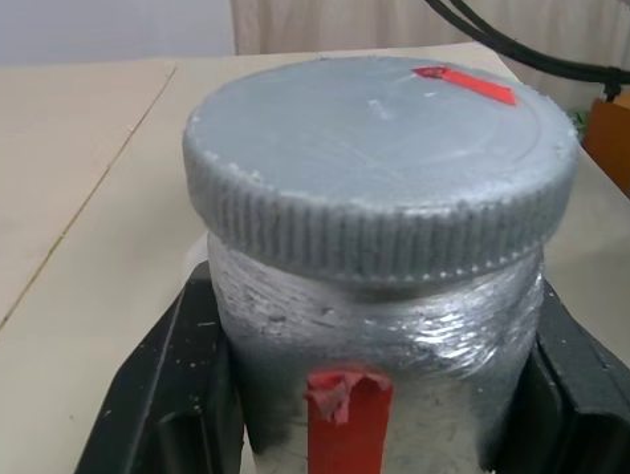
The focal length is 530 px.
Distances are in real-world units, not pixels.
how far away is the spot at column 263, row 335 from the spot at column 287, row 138 0.9 inches
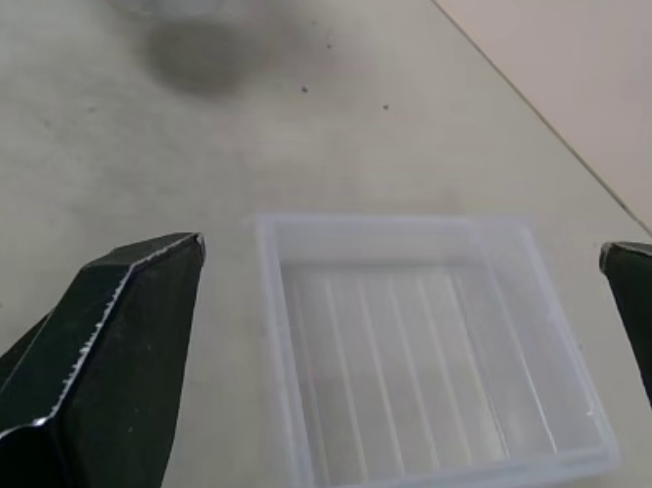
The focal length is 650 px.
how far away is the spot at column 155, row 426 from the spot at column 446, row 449 6.2 inches
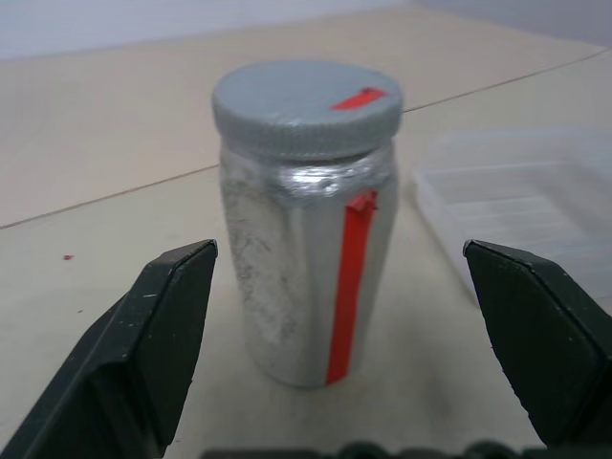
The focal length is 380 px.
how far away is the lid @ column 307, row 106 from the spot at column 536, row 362 2.9 inches
